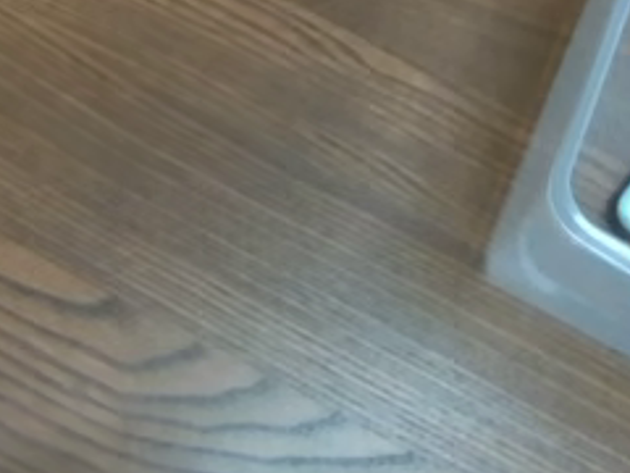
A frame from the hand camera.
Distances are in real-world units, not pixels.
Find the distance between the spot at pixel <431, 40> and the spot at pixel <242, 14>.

9.1 centimeters

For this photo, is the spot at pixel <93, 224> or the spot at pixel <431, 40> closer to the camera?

The spot at pixel <93, 224>

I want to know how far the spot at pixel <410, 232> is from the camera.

37.3 centimeters

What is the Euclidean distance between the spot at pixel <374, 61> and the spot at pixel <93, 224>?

14.8 centimeters

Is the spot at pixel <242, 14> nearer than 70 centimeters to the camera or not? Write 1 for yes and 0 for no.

1

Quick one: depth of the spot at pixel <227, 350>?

34.3 centimeters

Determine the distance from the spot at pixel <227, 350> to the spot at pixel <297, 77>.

12.7 centimeters

